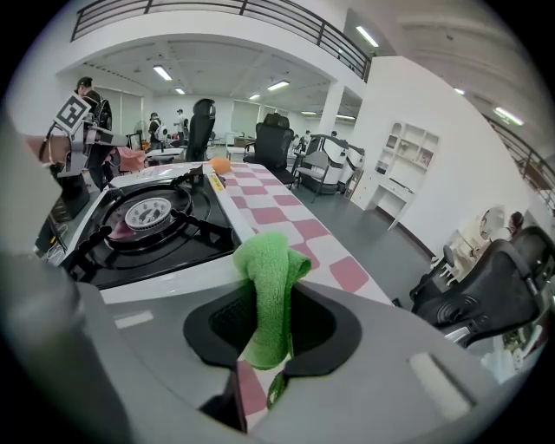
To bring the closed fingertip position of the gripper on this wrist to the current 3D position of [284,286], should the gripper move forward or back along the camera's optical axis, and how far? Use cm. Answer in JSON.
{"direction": "back", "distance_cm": 2.9}

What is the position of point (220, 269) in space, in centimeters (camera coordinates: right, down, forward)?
(-5.1, 4.9, 10.9)

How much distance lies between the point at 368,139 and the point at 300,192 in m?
2.058

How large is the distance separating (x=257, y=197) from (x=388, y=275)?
5.635 feet

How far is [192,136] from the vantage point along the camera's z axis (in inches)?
36.01

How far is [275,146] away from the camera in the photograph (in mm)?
1621

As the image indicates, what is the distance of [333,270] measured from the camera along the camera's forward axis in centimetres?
23.0

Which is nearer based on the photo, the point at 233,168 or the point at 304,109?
the point at 233,168

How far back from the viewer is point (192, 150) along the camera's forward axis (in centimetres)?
101.7

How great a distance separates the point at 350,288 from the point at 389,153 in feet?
10.324

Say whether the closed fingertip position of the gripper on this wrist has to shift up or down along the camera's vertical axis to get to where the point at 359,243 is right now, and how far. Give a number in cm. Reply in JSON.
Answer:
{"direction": "down", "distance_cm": 31.0}

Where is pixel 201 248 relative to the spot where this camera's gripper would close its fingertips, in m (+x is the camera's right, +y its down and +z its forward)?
(-0.070, -0.019, 0.015)

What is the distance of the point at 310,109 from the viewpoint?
4616mm

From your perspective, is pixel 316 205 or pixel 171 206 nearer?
pixel 171 206

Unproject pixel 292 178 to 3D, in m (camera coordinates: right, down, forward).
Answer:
(0.197, -0.458, 1.548)

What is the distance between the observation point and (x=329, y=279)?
211mm

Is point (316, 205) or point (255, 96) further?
point (255, 96)

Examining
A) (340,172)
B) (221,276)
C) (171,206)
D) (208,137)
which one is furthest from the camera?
(340,172)

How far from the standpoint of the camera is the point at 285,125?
5.041 ft

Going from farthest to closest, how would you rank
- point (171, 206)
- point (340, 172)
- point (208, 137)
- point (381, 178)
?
point (340, 172) > point (381, 178) > point (208, 137) > point (171, 206)

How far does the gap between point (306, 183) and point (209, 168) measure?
8.025 feet

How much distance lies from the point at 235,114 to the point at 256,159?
17.139ft

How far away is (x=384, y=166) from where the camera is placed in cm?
216.2

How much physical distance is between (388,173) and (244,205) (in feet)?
10.101

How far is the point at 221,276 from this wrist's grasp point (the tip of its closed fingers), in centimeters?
4.3

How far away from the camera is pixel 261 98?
15.083 feet

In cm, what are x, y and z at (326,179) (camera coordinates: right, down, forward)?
(93.0, -66.7, 229.4)
